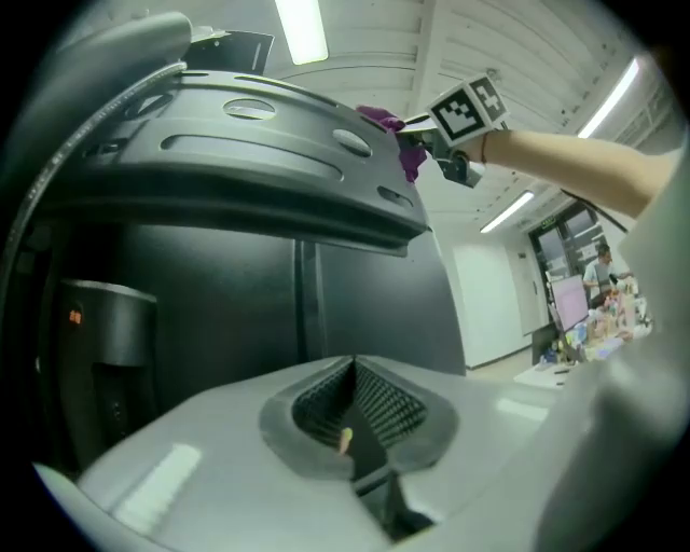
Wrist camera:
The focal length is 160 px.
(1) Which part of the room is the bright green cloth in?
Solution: The cloth is purple, not green; it's near the top, by the hand-held device.
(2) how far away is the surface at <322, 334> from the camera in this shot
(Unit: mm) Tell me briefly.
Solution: 130 mm or so.
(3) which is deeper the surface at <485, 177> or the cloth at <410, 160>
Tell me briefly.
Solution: Farther: the surface at <485, 177>
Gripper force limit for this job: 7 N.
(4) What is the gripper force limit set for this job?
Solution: The gripper force limit is 7 N.
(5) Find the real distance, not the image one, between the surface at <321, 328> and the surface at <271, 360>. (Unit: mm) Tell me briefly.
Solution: Roughly 47 mm.
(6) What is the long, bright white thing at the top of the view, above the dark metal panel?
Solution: It is a ceiling light.
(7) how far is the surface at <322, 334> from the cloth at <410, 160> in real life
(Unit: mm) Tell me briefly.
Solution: Roughly 344 mm.
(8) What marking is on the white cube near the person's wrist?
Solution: It has black and white square marker patterns on its faces.
